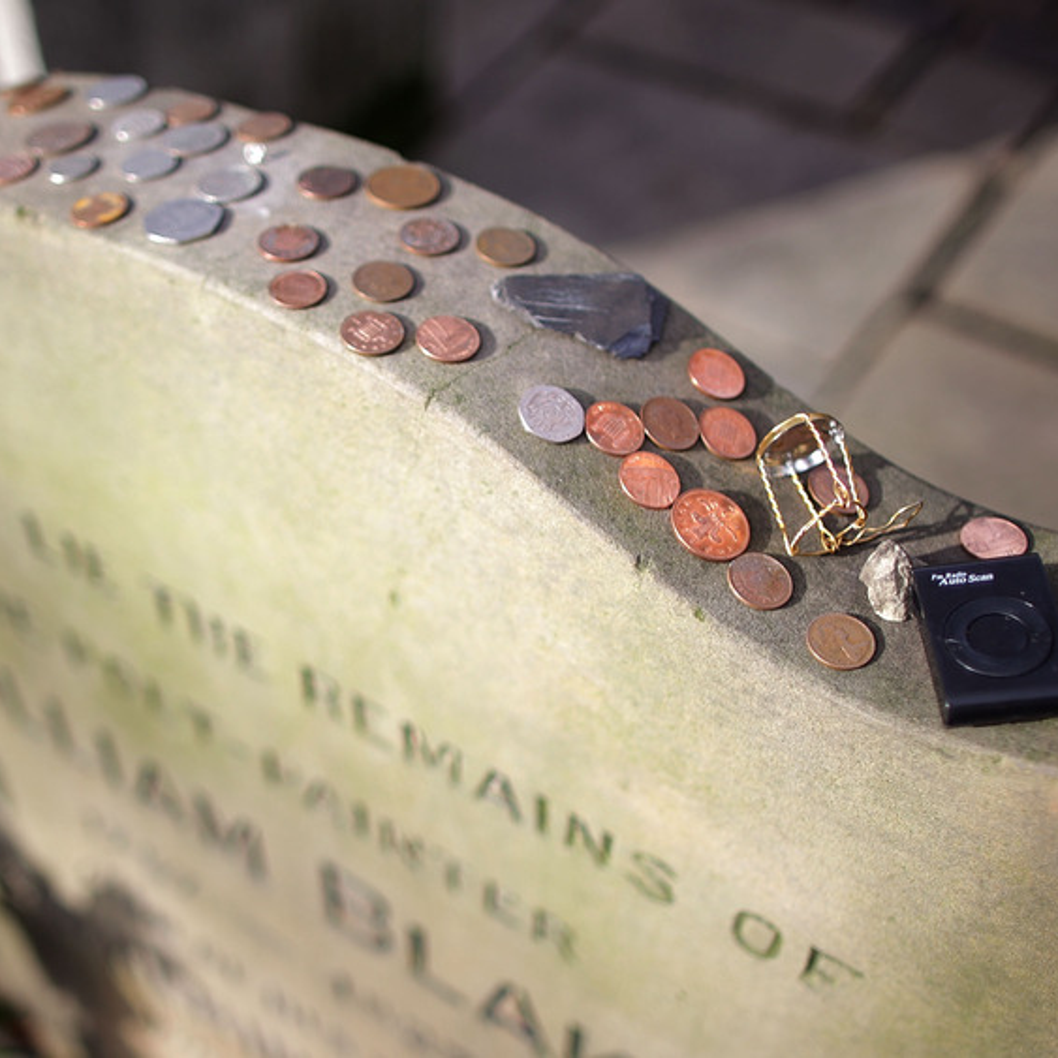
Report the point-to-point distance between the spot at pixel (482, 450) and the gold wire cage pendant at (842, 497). Straight line: 11.3 cm.
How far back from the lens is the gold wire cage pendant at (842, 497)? Approximately 50.4 cm.
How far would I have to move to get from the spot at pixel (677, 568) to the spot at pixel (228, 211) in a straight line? Just about 20.3 cm.
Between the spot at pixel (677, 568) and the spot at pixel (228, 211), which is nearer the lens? The spot at pixel (677, 568) is nearer.
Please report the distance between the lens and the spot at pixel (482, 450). The camera is 50.4 cm from the spot at pixel (482, 450).
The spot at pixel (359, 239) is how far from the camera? 55.7 cm or so.
